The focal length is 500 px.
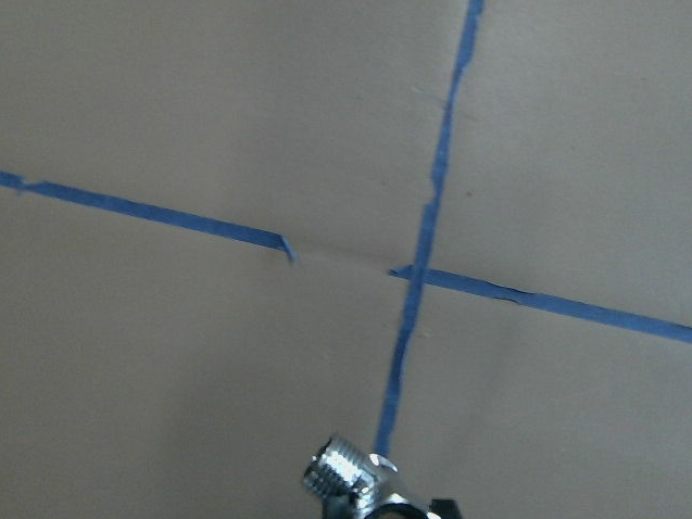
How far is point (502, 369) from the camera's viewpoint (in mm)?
316

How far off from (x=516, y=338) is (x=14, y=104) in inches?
14.64

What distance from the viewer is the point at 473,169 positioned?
1.072 feet

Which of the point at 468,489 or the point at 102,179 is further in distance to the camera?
the point at 102,179

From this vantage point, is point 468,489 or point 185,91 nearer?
point 468,489

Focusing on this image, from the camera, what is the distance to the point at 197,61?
0.342 meters

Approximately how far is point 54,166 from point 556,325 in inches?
13.67

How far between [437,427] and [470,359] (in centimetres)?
4.7

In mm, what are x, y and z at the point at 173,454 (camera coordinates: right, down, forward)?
(-111, 125, 322)

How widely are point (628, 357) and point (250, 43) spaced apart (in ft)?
1.050

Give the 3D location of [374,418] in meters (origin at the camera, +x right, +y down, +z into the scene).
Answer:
(0.018, 0.101, 0.318)

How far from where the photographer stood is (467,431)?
12.34 inches

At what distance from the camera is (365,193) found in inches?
12.95

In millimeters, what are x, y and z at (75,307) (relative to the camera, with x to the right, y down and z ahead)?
(-179, 32, 332)

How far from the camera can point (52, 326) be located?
13.07 inches

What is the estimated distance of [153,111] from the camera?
340 millimetres

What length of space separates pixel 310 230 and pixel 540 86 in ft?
0.586

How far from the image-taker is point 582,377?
314mm

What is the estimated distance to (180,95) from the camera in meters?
0.340

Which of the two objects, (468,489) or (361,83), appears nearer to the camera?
(468,489)

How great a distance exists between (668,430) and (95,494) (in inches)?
14.31
